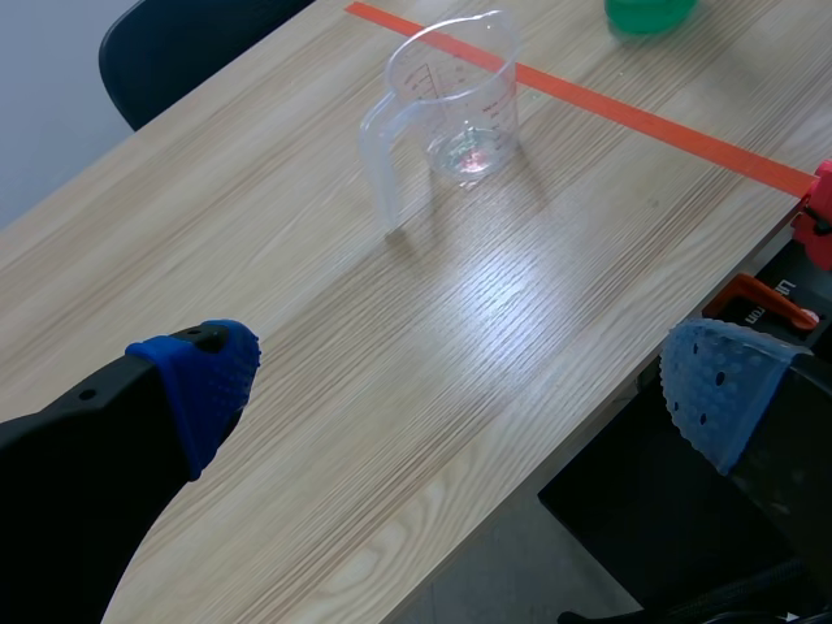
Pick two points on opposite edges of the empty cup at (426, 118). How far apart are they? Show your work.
True size ≈ 11.4 cm
Edges: (362, 155), (513, 69)
Size in pixels = √((513 - 362)² + (155 - 69)²) = 174 px
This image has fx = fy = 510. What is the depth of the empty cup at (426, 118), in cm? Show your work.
Depth = focal length × true size / size in pixels = 510 × 11.4 / 174 = 33.4 cm
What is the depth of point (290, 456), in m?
0.32
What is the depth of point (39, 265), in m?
0.51
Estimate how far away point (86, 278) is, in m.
0.47
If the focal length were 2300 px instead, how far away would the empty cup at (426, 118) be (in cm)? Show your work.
Depth = focal length × true size / size in pixels = 2300 × 11.4 / 174 = 150.7 cm
